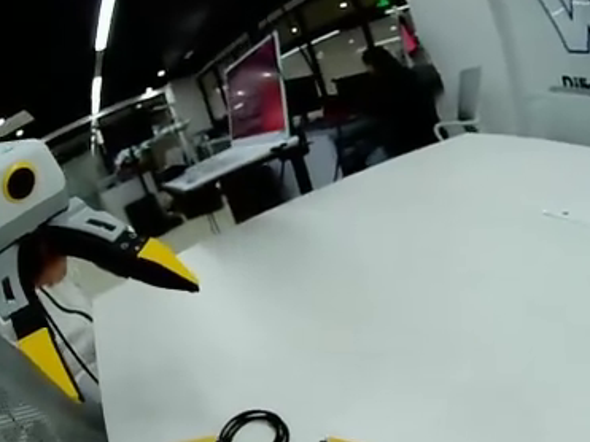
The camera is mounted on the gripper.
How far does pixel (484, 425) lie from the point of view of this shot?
approximately 15.3 centimetres
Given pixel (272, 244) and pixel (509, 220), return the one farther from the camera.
pixel (272, 244)
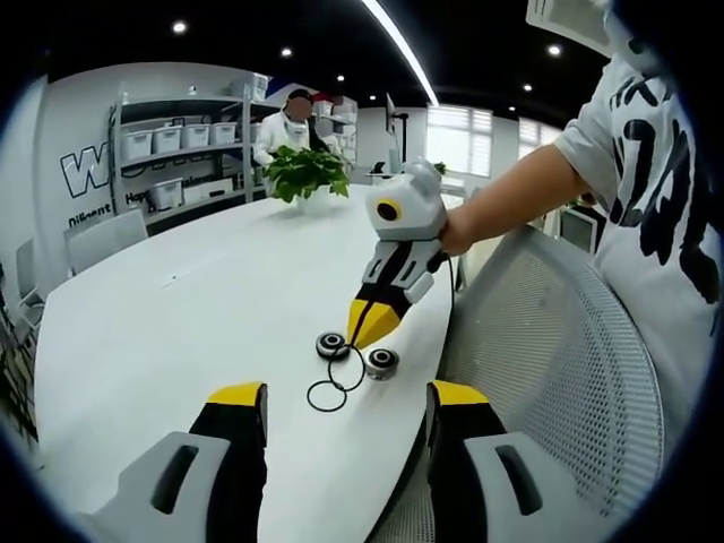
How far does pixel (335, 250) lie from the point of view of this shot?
approximately 62.6 centimetres
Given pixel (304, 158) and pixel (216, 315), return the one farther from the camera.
pixel (304, 158)
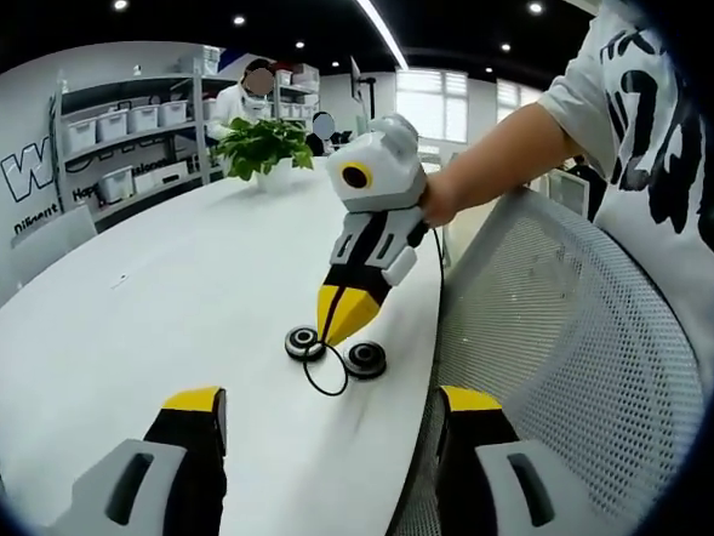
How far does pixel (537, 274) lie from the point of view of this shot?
approximately 21.4 centimetres
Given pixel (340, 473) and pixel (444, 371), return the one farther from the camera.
pixel (444, 371)
